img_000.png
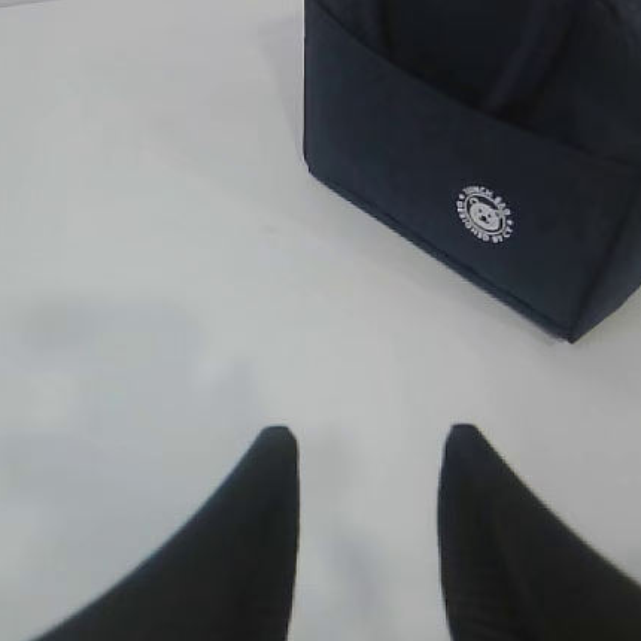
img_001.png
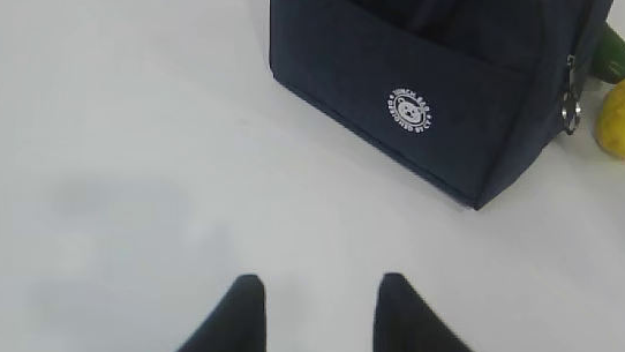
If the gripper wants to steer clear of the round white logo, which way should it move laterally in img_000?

left

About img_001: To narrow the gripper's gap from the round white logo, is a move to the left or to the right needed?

right

